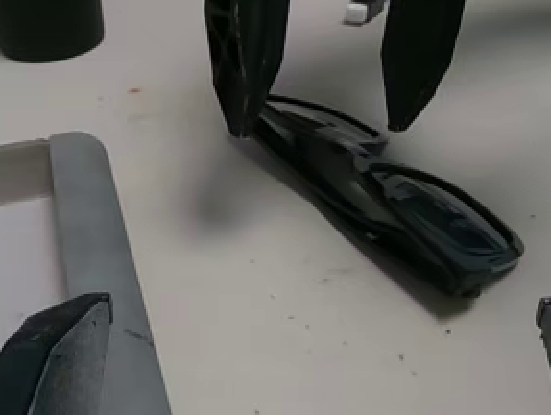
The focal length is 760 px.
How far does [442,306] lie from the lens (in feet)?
0.77

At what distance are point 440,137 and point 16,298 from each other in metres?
0.18

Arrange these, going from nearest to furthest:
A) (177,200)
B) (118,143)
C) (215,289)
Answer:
(215,289)
(177,200)
(118,143)

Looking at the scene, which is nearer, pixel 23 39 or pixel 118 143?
pixel 118 143

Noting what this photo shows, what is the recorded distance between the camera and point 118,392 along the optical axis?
0.18m

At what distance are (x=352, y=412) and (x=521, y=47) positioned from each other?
0.835ft

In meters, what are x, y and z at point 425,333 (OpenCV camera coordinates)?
(0.045, 0.038, 0.226)

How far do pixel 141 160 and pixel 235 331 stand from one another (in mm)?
114

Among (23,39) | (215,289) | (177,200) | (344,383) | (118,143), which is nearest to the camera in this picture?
(344,383)

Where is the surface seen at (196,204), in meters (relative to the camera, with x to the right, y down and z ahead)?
(-0.030, -0.001, 0.288)

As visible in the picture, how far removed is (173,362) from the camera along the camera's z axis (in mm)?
221

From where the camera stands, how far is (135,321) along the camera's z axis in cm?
19.9

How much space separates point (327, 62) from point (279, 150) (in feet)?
0.34

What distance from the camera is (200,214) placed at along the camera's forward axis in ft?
0.93

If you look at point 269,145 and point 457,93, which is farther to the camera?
point 457,93

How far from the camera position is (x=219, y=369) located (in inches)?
8.57

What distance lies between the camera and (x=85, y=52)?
16.36 inches

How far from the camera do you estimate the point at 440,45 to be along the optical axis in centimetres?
25.7

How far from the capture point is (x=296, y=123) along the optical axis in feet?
0.99

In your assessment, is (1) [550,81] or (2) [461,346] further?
(1) [550,81]

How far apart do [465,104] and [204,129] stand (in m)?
0.12

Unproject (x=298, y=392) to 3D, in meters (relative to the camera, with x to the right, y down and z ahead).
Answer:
(0.006, 0.052, 0.210)

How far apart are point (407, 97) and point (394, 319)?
80 mm
